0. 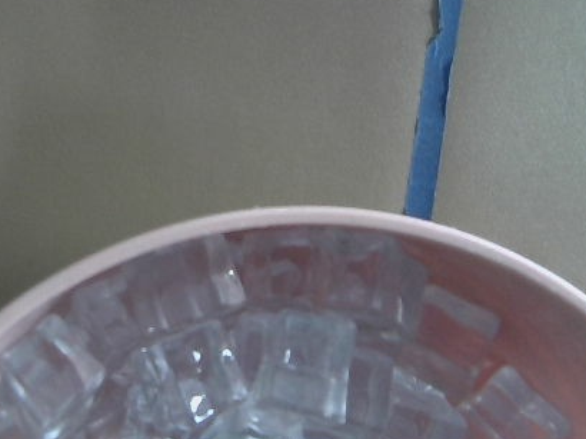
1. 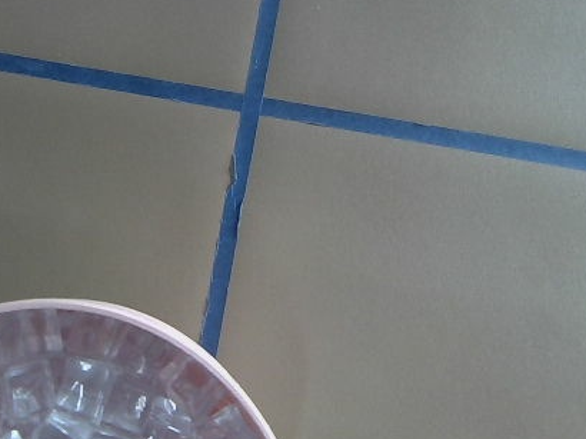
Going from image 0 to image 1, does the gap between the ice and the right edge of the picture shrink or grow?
grow
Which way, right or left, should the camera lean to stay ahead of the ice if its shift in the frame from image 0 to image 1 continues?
left
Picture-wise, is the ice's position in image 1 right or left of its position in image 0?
left
